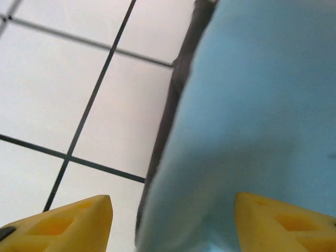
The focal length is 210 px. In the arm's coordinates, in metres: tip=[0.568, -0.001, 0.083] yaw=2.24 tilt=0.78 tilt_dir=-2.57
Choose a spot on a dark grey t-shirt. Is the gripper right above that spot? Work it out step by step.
Dark grey t-shirt: at (176, 89)
Where the gripper would land: (163, 200)
Offset right in the picture ≈ 0.010 m
Offset up in the picture ≈ 0.083 m
Picture right, in the arm's axes = (cos(yaw), sin(yaw)) = (cos(2.24), sin(2.24)) = (-0.620, 0.784)
Picture up, in the arm's axes = (-sin(yaw), cos(yaw)) = (-0.784, -0.620)
Move = offset right * picture right + offset up * picture up = 0.010 * (-0.620, 0.784) + 0.083 * (-0.784, -0.620) = (-0.071, -0.044) m
Goal = tip + move = (0.568, -0.001) + (-0.071, -0.044) = (0.497, -0.045) m
Distance to move = sqrt((-0.071)^2 + (-0.044)^2) = 0.084 m
Lined up (within 0.02 m)? 0.084 >= 0.02, so no
